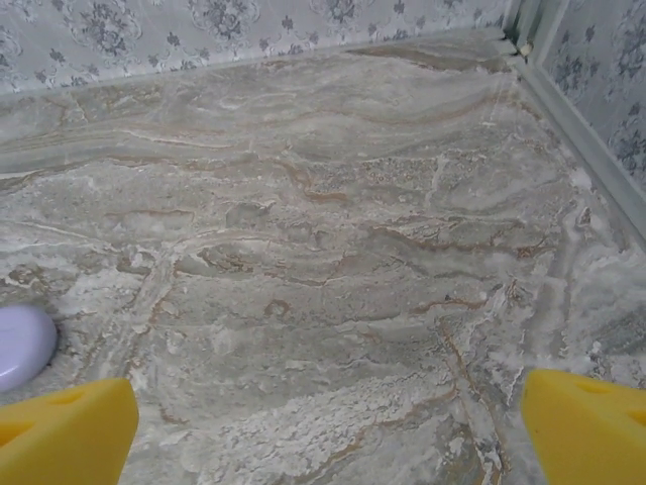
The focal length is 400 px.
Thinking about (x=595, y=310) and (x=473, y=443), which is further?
(x=595, y=310)

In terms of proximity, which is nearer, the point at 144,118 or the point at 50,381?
the point at 50,381

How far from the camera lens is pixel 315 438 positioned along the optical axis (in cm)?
19.9

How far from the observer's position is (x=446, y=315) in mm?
231

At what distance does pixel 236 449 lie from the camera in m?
0.198

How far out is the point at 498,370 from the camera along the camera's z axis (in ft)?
0.695

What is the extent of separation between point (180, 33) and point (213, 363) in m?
0.333

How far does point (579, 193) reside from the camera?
0.902ft

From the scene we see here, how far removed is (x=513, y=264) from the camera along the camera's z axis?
9.72 inches

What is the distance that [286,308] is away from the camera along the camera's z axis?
9.43 inches

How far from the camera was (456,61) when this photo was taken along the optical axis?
1.215 ft

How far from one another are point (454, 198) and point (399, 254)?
0.205ft

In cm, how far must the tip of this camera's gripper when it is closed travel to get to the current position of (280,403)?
12.9

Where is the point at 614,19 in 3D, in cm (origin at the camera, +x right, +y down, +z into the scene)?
(24.8, -19.1, 33.5)

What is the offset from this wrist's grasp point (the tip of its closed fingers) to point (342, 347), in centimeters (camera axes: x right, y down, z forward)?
(0.9, 2.4, 13.1)

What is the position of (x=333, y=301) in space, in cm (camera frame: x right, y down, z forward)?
(0.6, 3.6, 24.0)

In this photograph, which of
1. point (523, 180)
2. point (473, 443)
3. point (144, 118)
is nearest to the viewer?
point (473, 443)

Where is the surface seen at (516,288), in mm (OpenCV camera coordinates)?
(116, 28, 238)

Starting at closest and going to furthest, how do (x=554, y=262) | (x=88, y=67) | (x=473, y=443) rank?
(x=473, y=443) < (x=554, y=262) < (x=88, y=67)

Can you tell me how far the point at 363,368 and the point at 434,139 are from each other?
0.626 ft

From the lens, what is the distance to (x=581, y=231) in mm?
257

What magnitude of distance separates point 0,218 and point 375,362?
0.966ft

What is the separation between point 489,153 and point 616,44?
0.164 metres

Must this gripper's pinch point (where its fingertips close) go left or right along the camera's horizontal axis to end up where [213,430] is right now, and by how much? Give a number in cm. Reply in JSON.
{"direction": "left", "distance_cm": 5.9}

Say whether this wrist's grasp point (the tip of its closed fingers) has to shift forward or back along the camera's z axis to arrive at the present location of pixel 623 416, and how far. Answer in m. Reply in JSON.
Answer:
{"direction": "back", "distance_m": 0.027}

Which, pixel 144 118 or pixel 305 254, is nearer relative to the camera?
pixel 305 254

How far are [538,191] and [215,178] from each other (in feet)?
0.780
